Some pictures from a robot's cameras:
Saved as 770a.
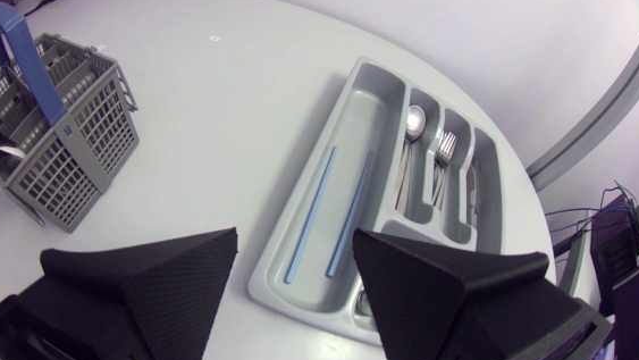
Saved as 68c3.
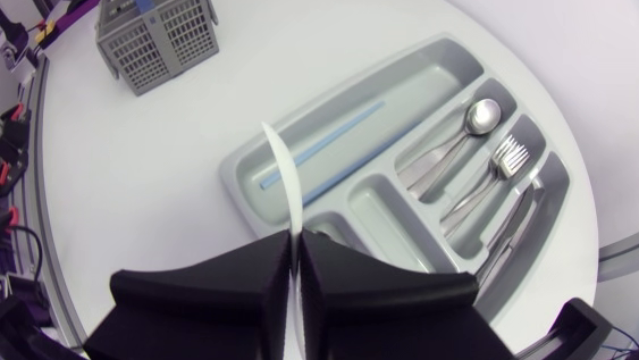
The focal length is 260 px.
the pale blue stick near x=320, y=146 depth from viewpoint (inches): 11
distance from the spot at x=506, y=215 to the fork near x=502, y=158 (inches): 3
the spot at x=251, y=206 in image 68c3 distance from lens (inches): 9
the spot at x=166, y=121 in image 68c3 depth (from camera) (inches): 11
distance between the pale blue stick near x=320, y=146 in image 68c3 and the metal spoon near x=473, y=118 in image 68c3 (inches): 8
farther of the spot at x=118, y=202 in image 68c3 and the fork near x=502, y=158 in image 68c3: fork near x=502, y=158 in image 68c3
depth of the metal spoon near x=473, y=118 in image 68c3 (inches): 11
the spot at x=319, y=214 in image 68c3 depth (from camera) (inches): 8
